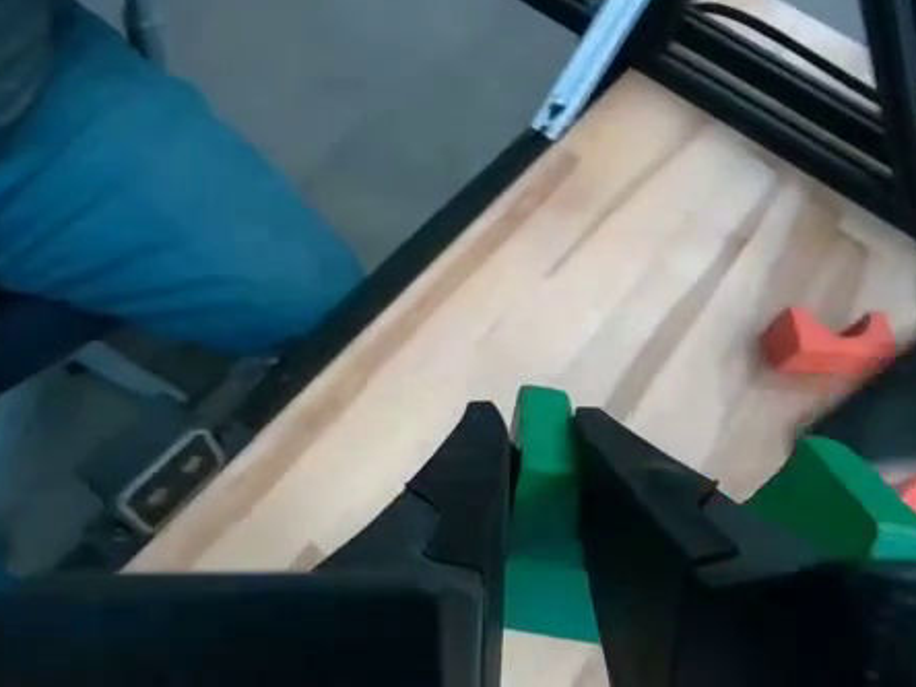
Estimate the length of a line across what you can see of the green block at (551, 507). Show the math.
Physical size ~ 3.9 cm
Opposite edges: (551, 390), (551, 636)
Apparent size = 636 - 390 = 246 px
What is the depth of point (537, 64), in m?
1.674
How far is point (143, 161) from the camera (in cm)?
62.8
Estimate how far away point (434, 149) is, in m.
1.486
